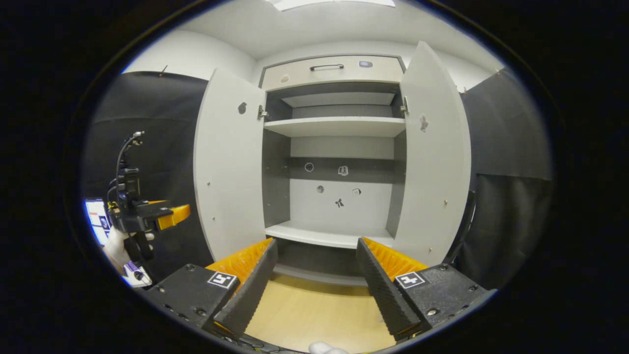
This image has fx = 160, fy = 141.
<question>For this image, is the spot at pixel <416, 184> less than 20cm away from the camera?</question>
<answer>No</answer>
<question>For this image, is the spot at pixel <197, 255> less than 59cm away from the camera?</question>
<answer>No</answer>
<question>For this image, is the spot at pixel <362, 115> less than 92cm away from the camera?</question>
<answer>Yes</answer>
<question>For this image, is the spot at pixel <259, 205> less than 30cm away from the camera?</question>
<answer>No</answer>
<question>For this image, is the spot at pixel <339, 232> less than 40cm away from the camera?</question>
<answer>No</answer>
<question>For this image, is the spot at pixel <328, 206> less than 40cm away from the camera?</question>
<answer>No</answer>
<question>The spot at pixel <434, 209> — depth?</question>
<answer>21.6cm</answer>
